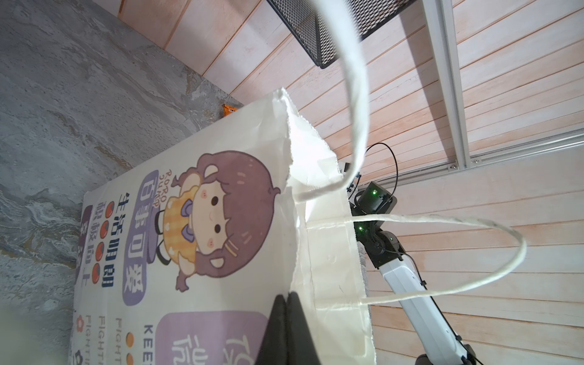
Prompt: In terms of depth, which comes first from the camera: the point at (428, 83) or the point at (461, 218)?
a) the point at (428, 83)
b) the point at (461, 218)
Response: a

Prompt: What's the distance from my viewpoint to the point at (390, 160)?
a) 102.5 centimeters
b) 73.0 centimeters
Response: b

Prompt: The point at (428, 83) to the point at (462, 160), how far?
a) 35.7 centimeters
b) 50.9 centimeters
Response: a

